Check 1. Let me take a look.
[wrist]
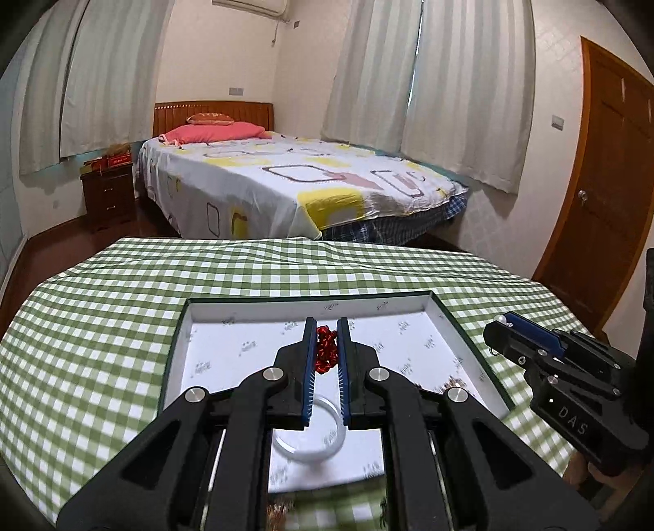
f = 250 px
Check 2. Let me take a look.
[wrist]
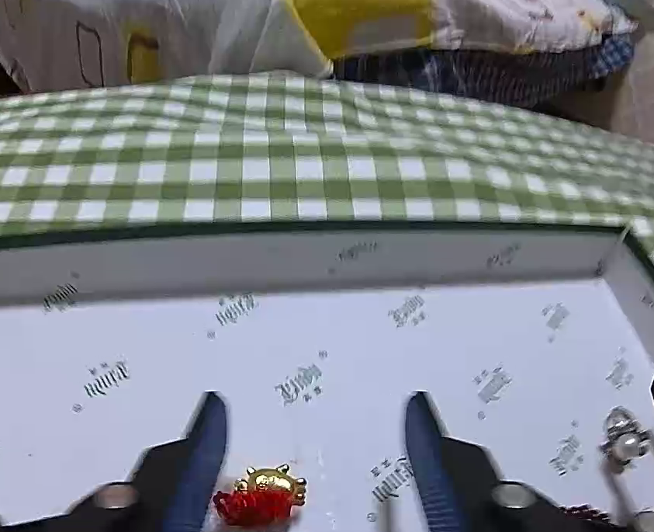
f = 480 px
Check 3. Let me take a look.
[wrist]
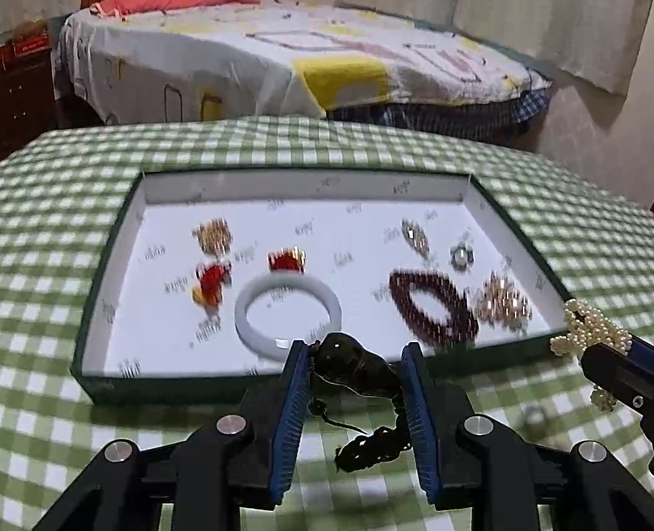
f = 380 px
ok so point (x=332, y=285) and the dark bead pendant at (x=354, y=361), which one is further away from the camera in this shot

Of point (x=332, y=285) and the dark bead pendant at (x=354, y=361), the more distant from the viewpoint is point (x=332, y=285).

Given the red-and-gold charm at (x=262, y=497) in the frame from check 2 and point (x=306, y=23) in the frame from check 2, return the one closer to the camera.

In the depth comparison of the red-and-gold charm at (x=262, y=497) in the frame from check 2 and point (x=306, y=23) in the frame from check 2, the closer one is the red-and-gold charm at (x=262, y=497) in the frame from check 2.

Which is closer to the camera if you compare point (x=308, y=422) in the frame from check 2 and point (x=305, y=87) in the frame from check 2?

Of point (x=308, y=422) in the frame from check 2 and point (x=305, y=87) in the frame from check 2, the shallower in depth is point (x=308, y=422) in the frame from check 2.

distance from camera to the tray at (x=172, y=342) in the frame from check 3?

The camera is separated from the tray at (x=172, y=342) in the frame from check 3 by 22.1 centimeters.

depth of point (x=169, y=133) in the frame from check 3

Measured from the camera, point (x=169, y=133) in the frame from check 3 is 43.4 centimeters away.

